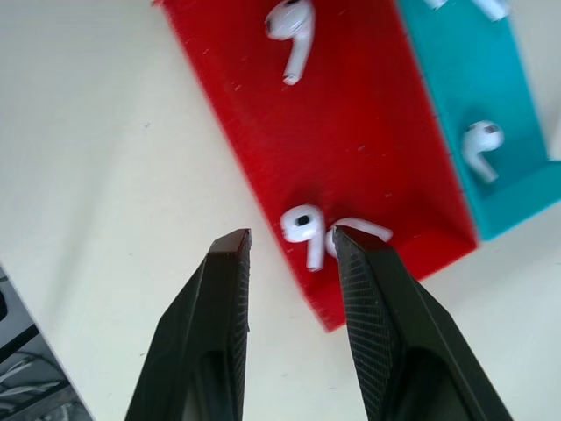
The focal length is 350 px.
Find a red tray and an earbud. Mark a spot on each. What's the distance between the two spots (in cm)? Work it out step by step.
Red tray: at (283, 127), depth ≈ 15.5 cm
Earbud: at (484, 136), depth ≈ 16.5 cm
Difference across the image ≈ 9.6 cm
Depth difference = 16.5 - 15.5 = 1.0 cm
Distance = √(difference across the image² + depth difference²) = √(9.6² + 1.0²) = 9.7 cm
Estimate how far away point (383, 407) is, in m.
0.065
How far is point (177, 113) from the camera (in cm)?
15.1
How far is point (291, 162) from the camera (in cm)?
15.8
